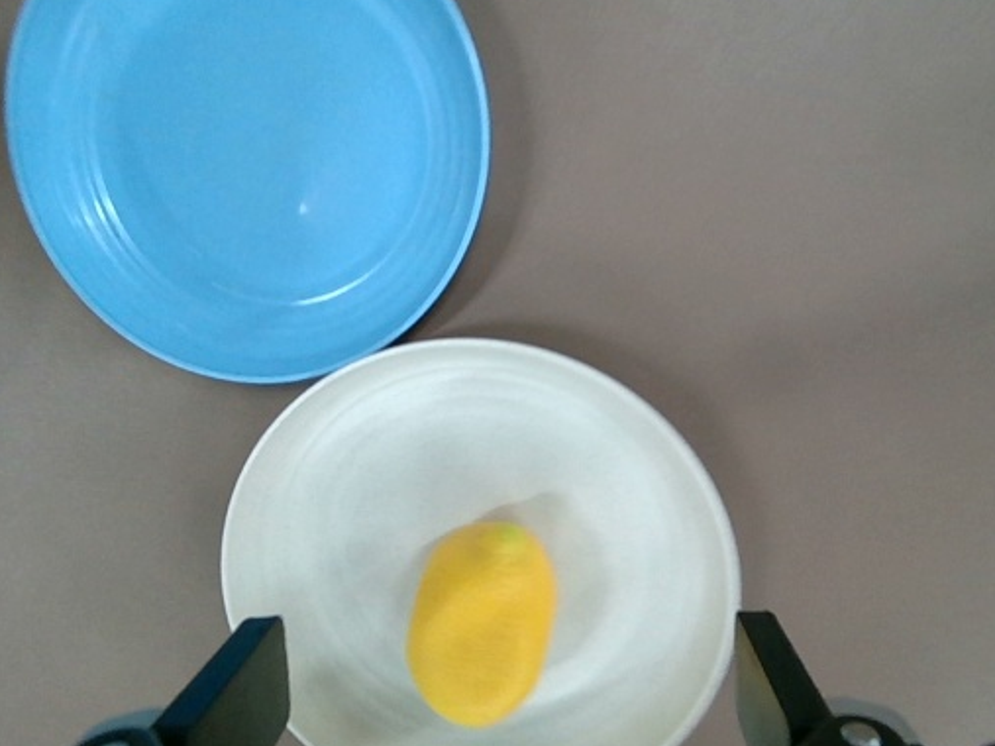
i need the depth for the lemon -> ~30 centimetres.
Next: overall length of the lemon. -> ~8 centimetres.
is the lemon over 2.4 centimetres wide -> Yes.
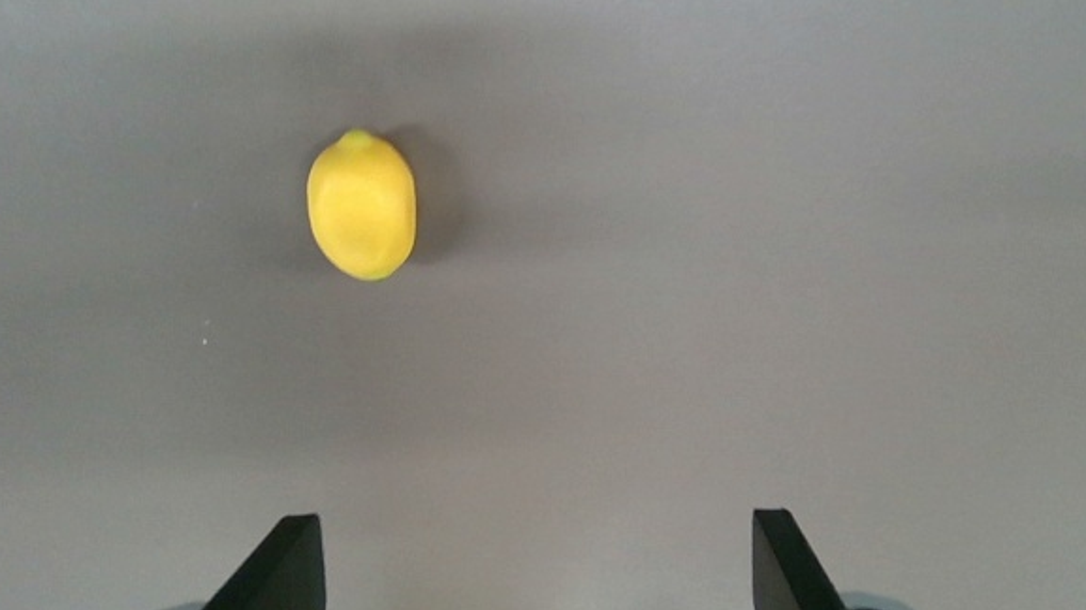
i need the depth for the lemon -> ~41 centimetres.
